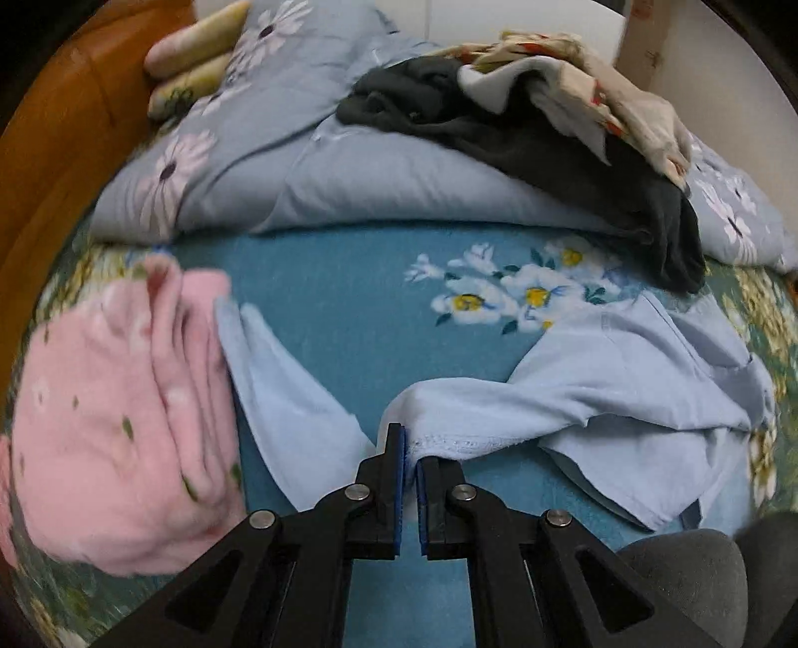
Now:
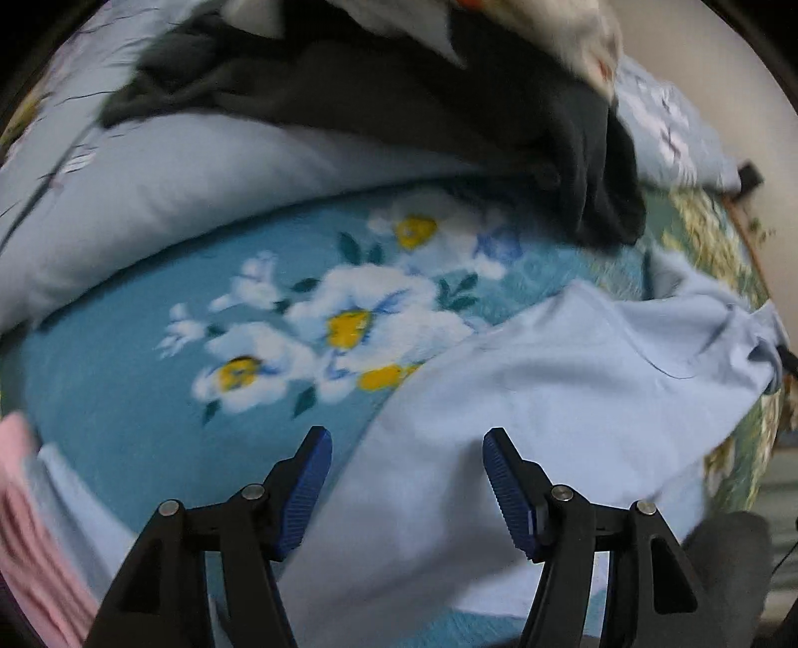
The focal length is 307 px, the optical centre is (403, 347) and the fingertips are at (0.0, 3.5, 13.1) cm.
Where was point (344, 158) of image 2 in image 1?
[540, 204]
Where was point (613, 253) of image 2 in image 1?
[683, 297]
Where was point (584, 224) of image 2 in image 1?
[666, 272]
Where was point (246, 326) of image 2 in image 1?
[474, 279]
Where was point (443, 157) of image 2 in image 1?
[588, 216]
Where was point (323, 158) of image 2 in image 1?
[529, 200]
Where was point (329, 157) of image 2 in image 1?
[532, 201]
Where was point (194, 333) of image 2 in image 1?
[435, 273]
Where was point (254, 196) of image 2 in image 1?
[489, 209]
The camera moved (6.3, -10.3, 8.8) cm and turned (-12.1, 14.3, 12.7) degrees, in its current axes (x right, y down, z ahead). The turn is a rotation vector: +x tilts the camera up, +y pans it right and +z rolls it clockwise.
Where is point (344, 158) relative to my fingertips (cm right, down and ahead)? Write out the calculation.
In image 1: (540, 204)
Lens distortion: too large to triangulate
Estimated depth ~ 14.6 cm
Right of the camera ~ -3.3 cm
Down from the camera ~ -10.6 cm
Offset = (right, down, depth) - fingertips = (-3.3, -10.6, 14.6) - (0.0, 3.5, 13.1) = (-3.3, -14.1, 1.5) cm
Would the fingertips close on that exact spot? no
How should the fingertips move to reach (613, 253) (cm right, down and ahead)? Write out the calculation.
In image 1: (683, 297)
Lens distortion: too large to triangulate
Estimated depth ~ 21.0 cm
Right of the camera ~ 18.1 cm
Down from the camera ~ -8.1 cm
Offset = (right, down, depth) - fingertips = (18.1, -8.1, 21.0) - (0.0, 3.5, 13.1) = (18.1, -11.6, 7.9) cm
Would the fingertips close on that exact spot? no
